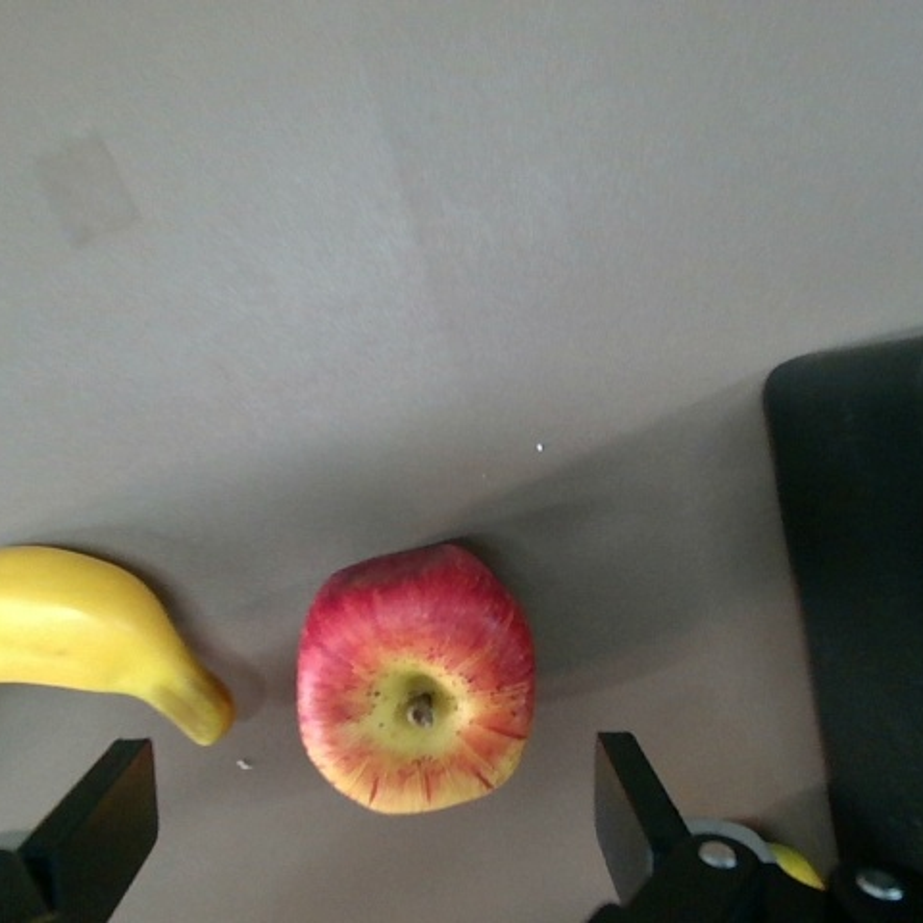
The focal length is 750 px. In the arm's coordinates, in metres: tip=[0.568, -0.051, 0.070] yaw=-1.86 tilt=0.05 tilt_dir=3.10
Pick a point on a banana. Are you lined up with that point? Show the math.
Banana: pixel (25, 614)
Spot straight below the gripper: (384, 707)
Error right in the image ≈ -0.101 m
Error up in the image ≈ 0.018 m
Image right, in the arm's axes = (cos(yaw), sin(yaw)) = (cos(-1.86), sin(-1.86)) = (-0.285, -0.958)
Image up, in the arm's axes = (-sin(yaw), cos(yaw)) = (0.958, -0.285)
Move = error right * image right + error up * image up = -0.101 * (-0.285, -0.958) + 0.018 * (0.958, -0.285) = (0.046, 0.092) m
Target = tip + move = (0.568, -0.051) + (0.046, 0.092) = (0.614, 0.041) m
Distance to move = sqrt(0.046^2 + 0.092^2) = 0.103 m
Lined up (within 0.02 m)? 0.103 >= 0.02, so no
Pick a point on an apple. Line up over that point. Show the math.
Apple: pixel (414, 658)
Spot straight below the gripper: (384, 707)
Error right in the image ≈ 0.008 m
Error up in the image ≈ 0.013 m
Image right, in the arm's axes = (cos(yaw), sin(yaw)) = (cos(-1.86), sin(-1.86)) = (-0.285, -0.958)
Image up, in the arm's axes = (-sin(yaw), cos(yaw)) = (0.958, -0.285)
Move = error right * image right + error up * image up = 0.008 * (-0.285, -0.958) + 0.013 * (0.958, -0.285) = (0.010, -0.011) m
Target = tip + move = (0.568, -0.051) + (0.010, -0.011) = (0.578, -0.062) m
Distance to move = sqrt(0.010^2 + (-0.011)^2) = 0.015 m
Lined up before moving (within 0.02 m)? 0.015 < 0.02, so yes
